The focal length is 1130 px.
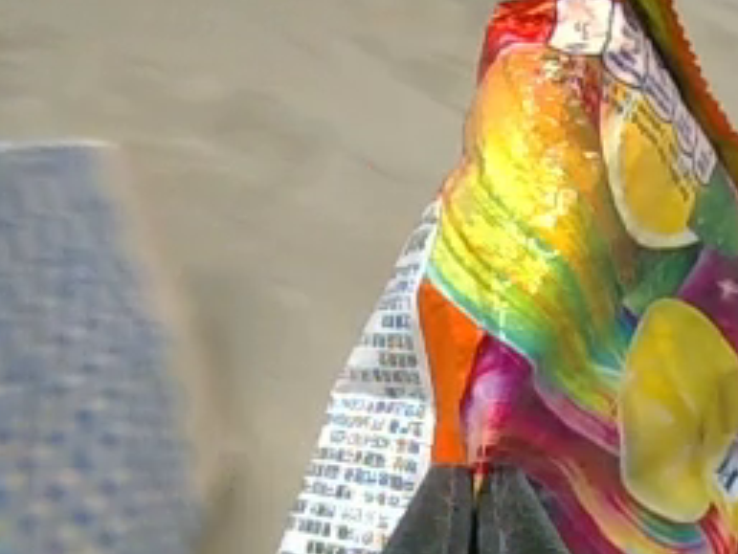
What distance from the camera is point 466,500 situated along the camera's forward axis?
0.127 meters

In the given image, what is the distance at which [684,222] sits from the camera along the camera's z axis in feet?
0.529

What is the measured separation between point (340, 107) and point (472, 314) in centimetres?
51.0

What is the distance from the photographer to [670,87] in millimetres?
157

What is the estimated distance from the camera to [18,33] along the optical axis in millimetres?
696

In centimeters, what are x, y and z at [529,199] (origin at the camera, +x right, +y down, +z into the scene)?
(2.1, -1.0, 14.5)

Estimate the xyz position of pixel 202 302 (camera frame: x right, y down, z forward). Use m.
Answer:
(-0.083, 0.014, 0.585)

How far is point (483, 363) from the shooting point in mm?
142

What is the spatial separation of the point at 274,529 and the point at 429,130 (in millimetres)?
239

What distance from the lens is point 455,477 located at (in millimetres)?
135

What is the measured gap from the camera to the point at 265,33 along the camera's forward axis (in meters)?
0.680

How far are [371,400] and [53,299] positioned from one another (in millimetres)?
231

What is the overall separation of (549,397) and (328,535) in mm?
35

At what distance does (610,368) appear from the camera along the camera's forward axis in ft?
0.496

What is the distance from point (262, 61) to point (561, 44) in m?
0.532

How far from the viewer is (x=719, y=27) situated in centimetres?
65.1

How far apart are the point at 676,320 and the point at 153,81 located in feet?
1.785

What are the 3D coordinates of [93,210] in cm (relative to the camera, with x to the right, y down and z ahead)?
(-9.1, -2.1, 39.2)
